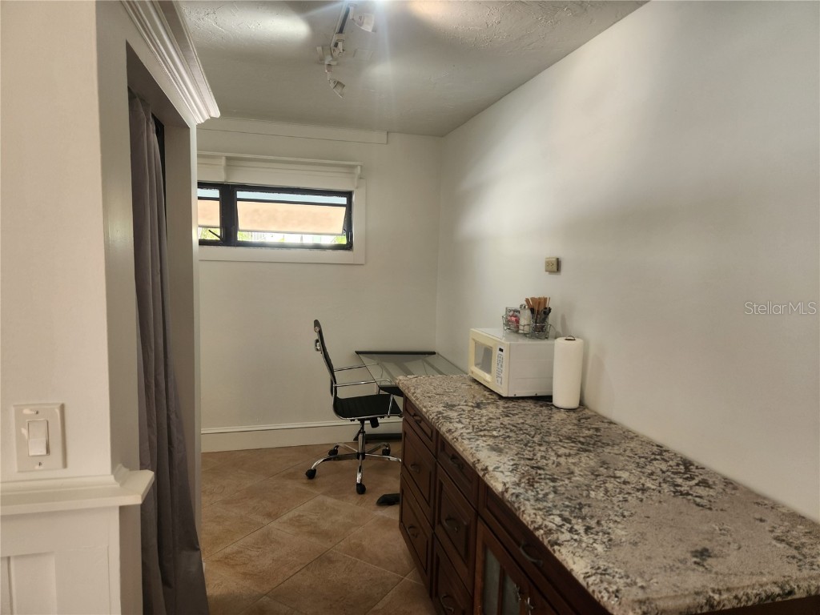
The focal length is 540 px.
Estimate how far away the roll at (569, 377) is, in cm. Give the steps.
Edge pixels: (569, 336), (565, 409)
Physical span: about 31.4 cm
Apparent span = sqrt((569 - 565)^2 + (409 - 336)^2) = 73 px
Depth = focal length * physical span / apparent span = 540 * 31.4 / 73 = 232.3 cm
